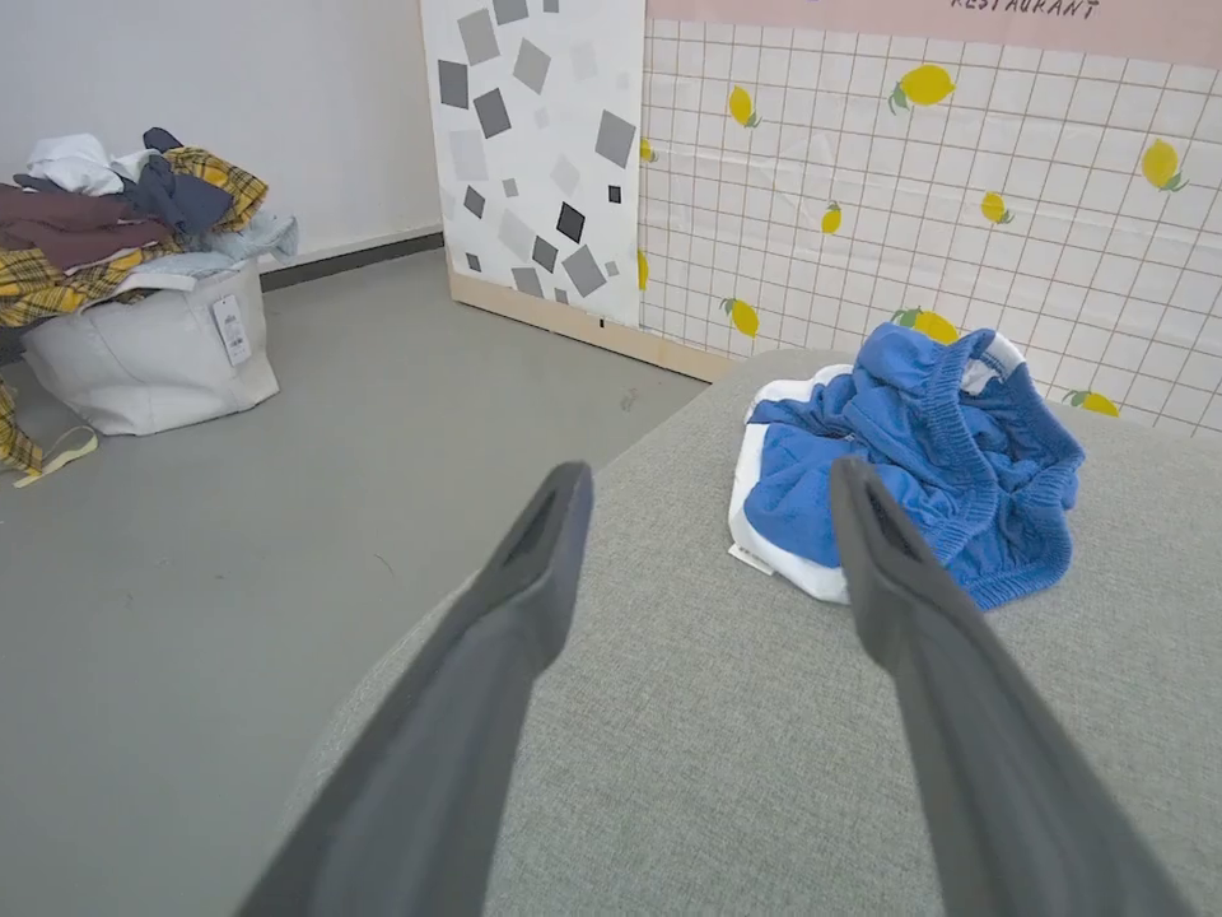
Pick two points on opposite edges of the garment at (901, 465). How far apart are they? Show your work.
Real size ≈ 16.6 cm
Edges: (738, 455), (1078, 477)
Apparent size = √((1078 - 738)² + (477 - 455)²) = 341 px
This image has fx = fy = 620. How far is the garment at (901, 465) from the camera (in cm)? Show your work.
Depth = focal length × real size / apparent size = 620 × 16.6 / 341 = 30.2 cm
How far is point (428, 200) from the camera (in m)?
1.758
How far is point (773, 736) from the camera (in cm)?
23.2
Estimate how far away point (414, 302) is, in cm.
155.0
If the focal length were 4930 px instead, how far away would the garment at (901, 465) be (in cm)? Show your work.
Depth = focal length × real size / apparent size = 4930 × 16.6 / 341 = 240.0 cm
